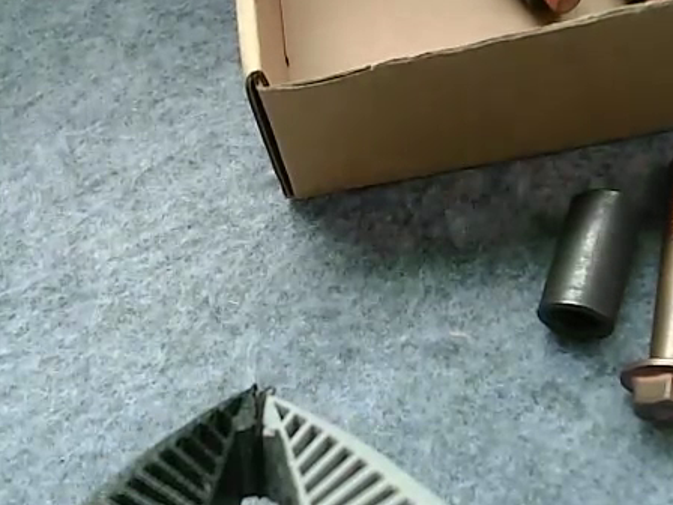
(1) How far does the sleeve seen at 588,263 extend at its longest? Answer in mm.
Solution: approx. 38 mm
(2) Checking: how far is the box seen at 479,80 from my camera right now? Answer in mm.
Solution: approx. 164 mm
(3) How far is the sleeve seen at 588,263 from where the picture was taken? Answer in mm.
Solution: approx. 163 mm
